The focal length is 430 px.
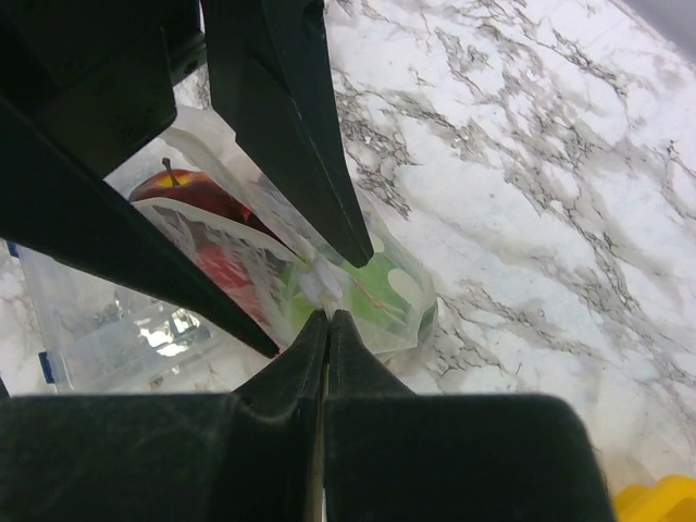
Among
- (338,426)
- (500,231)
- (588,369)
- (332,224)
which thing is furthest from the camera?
(500,231)

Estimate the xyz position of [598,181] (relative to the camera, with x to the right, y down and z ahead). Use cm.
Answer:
(23.1, -7.7, 39.4)

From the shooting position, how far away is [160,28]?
0.329 ft

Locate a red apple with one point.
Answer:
(187, 191)

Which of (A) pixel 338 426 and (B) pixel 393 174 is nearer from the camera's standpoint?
(A) pixel 338 426

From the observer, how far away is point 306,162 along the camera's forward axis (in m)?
0.123

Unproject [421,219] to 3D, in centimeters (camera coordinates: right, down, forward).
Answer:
(6.5, -4.1, 39.3)

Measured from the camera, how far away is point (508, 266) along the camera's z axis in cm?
37.7

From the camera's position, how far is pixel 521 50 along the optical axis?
0.439 meters

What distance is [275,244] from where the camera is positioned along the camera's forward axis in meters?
0.153

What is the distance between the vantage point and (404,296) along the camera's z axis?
0.215 meters

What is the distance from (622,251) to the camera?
0.375m

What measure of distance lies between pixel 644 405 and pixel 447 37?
1.288ft

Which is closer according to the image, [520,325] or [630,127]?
[520,325]

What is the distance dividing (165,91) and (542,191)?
35.8 cm

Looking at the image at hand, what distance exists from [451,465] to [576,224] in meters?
0.408

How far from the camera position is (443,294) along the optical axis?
373 mm

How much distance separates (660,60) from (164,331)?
0.546m
